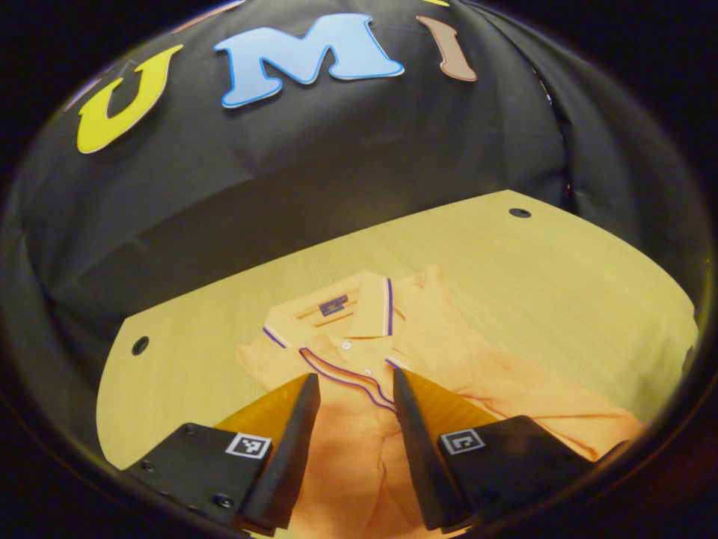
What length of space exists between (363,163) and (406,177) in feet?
0.368

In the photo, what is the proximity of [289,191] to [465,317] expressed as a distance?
41.5 centimetres

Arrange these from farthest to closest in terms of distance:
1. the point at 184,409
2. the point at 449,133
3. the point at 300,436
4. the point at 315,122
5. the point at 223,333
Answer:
the point at 449,133
the point at 315,122
the point at 223,333
the point at 184,409
the point at 300,436

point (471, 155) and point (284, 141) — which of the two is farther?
point (471, 155)

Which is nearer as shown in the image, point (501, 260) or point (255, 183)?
point (501, 260)

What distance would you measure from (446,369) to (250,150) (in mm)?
513

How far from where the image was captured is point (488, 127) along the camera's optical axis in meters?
0.505

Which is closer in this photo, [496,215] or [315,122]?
[315,122]

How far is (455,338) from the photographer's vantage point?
0.694ft

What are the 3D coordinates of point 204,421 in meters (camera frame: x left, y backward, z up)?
(0.180, -0.180, -0.201)

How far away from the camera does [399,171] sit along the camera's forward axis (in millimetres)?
508

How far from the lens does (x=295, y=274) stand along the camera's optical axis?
431mm

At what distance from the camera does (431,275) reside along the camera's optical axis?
29.7 centimetres

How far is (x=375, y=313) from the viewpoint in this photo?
0.292 meters

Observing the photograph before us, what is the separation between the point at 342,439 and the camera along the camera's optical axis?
0.153 m

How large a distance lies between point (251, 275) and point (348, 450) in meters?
0.415

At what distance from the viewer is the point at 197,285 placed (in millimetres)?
472

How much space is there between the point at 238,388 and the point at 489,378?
10.63 inches

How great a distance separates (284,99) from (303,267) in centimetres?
40.4

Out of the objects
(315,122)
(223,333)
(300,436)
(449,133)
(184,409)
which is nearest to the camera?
(300,436)

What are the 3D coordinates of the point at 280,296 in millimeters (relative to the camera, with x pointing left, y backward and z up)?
(130, -382, -50)

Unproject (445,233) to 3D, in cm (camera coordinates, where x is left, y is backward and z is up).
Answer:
(-17.5, -45.7, 8.4)

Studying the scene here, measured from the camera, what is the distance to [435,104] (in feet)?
1.445
